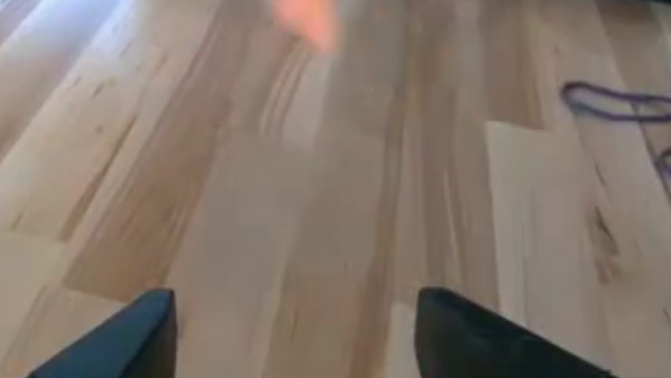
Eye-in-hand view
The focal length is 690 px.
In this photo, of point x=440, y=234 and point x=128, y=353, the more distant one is point x=440, y=234.
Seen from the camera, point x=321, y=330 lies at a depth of 0.26 meters.
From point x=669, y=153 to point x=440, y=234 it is 0.16 meters.
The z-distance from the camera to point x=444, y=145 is 0.36 meters.
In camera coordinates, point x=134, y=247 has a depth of 0.27 meters.
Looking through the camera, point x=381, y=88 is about 0.39 meters away.
